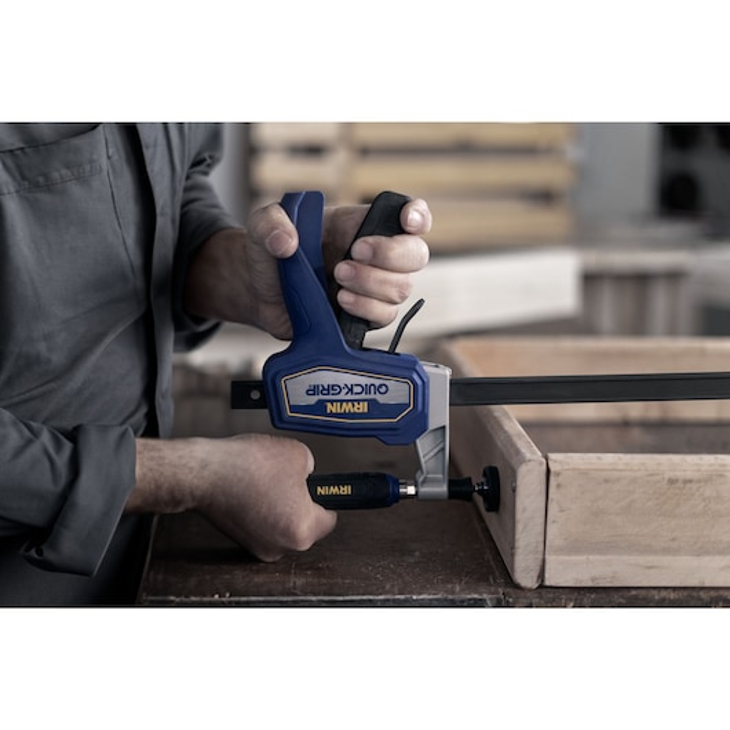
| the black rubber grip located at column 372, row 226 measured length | 11.4 cm |
